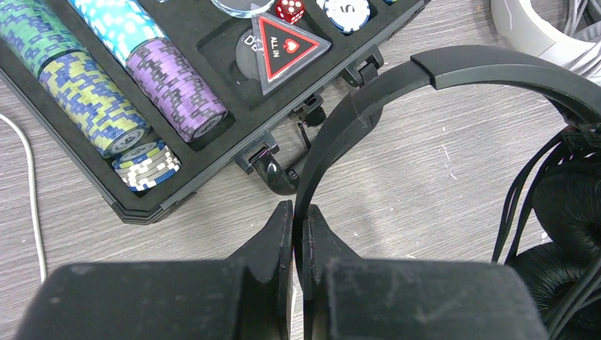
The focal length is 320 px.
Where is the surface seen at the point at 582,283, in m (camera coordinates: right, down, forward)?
(0.111, 0.045, 0.124)

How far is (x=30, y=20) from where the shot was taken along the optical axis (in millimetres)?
216

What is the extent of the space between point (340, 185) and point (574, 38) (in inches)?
11.49

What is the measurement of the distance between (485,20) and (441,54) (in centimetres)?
33.4

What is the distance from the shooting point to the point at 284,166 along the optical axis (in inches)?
11.93

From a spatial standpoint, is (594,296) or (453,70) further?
(594,296)

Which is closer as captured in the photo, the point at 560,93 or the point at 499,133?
the point at 560,93

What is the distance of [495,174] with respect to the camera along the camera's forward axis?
1.126 feet

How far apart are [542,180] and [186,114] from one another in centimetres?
21.0

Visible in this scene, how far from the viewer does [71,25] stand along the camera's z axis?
23.2cm

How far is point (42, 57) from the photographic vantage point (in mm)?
215

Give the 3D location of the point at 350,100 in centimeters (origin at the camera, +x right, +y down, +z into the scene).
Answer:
(1.7, -2.3, 10.8)

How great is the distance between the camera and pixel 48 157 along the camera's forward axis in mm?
269

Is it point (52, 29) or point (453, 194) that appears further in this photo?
point (453, 194)

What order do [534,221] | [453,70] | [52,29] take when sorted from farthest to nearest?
[534,221], [52,29], [453,70]

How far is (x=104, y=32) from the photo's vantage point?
227mm

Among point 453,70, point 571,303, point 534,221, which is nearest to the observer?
point 453,70

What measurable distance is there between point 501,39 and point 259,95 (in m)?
0.292

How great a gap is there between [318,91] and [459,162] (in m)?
0.179

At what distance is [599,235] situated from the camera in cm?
12.3

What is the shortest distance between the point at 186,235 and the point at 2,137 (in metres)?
0.170

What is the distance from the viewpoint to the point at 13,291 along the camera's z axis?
10.04 inches

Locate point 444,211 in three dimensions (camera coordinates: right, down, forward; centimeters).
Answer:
(14.8, 4.3, 32.8)
